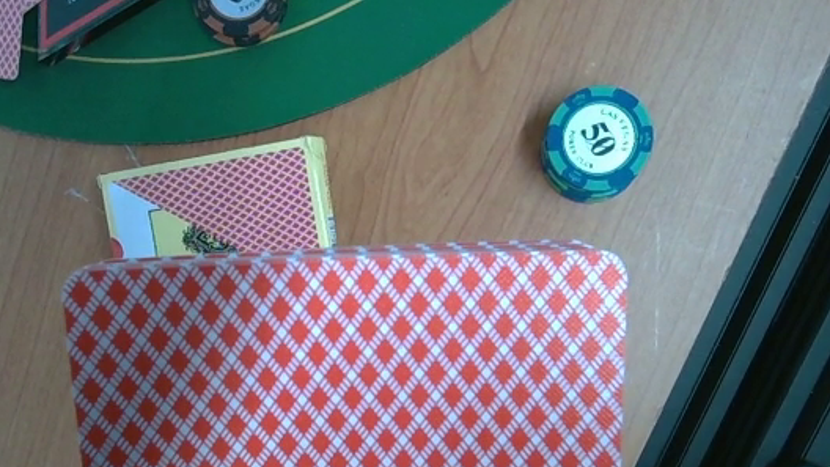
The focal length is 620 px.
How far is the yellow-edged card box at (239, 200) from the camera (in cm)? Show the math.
Real size ≈ 9.3 cm
Opposite edges: (107, 218), (329, 189)
Size in the image = √((329 - 107)² + (218 - 189)²) = 224 px
Distance = focal length × real size / size in the image = 620 × 9.3 / 224 = 25.7 cm
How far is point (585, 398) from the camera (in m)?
0.07
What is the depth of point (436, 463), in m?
0.07
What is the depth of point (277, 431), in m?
0.07
